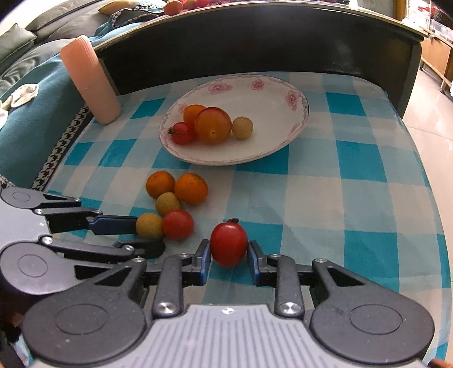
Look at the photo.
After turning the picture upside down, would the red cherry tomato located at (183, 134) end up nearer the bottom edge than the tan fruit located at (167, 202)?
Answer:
yes
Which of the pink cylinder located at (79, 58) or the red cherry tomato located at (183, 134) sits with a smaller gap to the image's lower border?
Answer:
the red cherry tomato
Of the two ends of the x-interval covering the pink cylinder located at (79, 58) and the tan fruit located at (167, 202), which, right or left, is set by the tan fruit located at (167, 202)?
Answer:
right
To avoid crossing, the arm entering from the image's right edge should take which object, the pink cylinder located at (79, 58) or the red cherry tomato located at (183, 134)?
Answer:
the red cherry tomato
